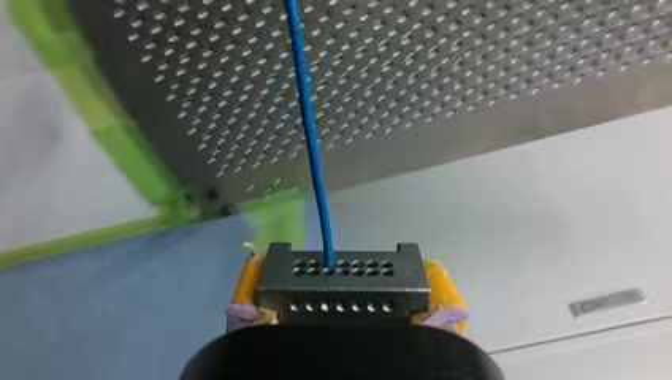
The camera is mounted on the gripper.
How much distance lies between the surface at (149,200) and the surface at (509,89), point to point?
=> Best guess: 38.8 centimetres.
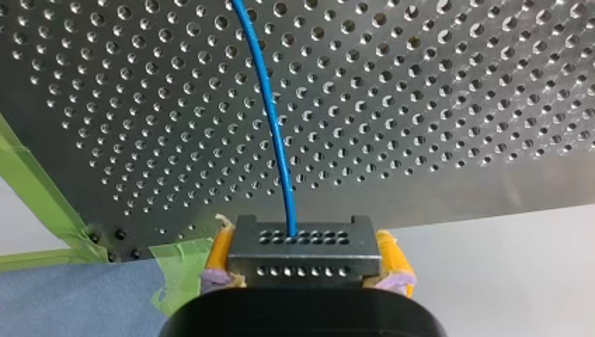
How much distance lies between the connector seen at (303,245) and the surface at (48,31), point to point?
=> Best guess: 27.2 centimetres.
